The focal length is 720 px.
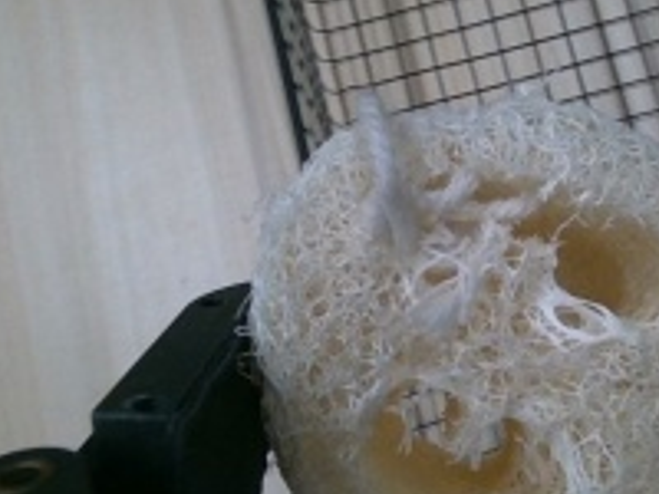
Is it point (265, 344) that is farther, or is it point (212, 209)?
point (212, 209)

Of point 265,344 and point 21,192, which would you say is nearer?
point 265,344

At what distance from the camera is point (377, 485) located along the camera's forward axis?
6.8 centimetres

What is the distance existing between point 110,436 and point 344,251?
0.088 feet

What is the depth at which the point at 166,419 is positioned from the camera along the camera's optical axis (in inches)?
2.59

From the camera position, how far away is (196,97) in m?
0.294

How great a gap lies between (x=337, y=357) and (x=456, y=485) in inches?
0.70

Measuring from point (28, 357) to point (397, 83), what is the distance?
17.7 centimetres

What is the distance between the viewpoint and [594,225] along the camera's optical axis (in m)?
0.065

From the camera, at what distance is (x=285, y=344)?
68 millimetres

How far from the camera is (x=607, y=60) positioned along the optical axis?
26.1 cm

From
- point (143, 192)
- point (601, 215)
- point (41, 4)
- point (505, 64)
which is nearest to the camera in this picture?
point (601, 215)

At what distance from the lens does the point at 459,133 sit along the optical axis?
0.220 ft

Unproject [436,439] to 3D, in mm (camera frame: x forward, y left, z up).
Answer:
(69, -11, -19)

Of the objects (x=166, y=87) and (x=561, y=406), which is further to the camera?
(x=166, y=87)

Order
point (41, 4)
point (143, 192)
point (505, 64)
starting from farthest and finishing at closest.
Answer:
1. point (41, 4)
2. point (143, 192)
3. point (505, 64)

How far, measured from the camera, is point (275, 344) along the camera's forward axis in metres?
0.069

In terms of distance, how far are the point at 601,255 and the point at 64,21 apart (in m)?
0.292

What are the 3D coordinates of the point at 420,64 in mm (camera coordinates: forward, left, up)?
(276, -36, 70)

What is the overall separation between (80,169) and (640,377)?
0.270 m

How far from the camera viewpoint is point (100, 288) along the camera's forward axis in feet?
0.949

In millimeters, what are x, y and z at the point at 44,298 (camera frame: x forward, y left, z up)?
(293, 109, -20)
